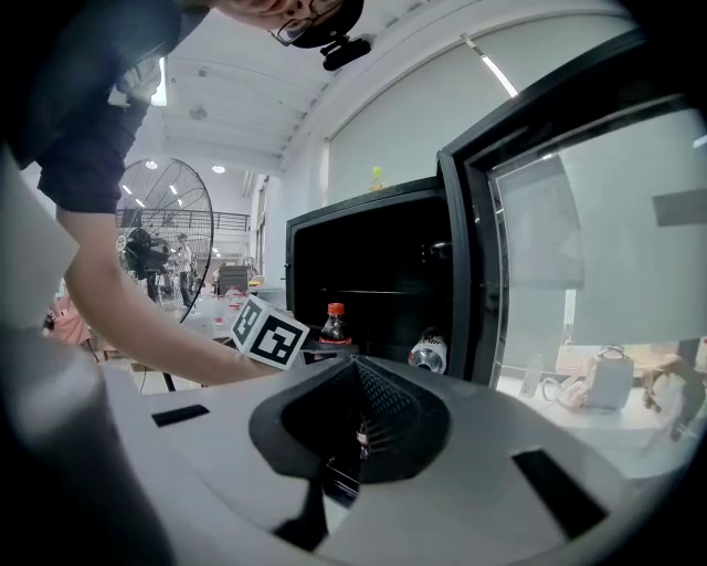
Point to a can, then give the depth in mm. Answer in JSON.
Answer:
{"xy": [428, 352], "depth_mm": 341}

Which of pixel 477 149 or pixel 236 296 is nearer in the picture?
pixel 477 149

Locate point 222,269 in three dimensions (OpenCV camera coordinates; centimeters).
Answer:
(-216.4, -16.7, 224.6)

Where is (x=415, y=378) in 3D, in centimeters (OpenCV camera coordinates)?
(3.1, 5.2, 7.8)

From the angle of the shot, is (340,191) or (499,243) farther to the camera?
(340,191)

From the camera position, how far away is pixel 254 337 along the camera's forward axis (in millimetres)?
172

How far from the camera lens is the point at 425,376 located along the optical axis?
0.079 meters

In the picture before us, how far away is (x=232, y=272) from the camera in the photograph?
7.651 ft

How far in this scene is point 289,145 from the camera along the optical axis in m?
1.885

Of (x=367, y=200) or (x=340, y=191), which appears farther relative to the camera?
(x=340, y=191)

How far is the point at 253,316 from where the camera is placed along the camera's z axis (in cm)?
18.6

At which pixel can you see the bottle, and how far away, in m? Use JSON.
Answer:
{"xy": [335, 322], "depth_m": 0.297}

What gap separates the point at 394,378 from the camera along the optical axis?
80 millimetres

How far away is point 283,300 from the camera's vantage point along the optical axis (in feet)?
4.528

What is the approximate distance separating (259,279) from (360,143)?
3.431 metres

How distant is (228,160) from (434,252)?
9.987 feet

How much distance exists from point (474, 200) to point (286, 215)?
2.318 meters

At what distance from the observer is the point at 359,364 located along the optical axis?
0.098 m

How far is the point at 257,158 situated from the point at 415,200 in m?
3.025
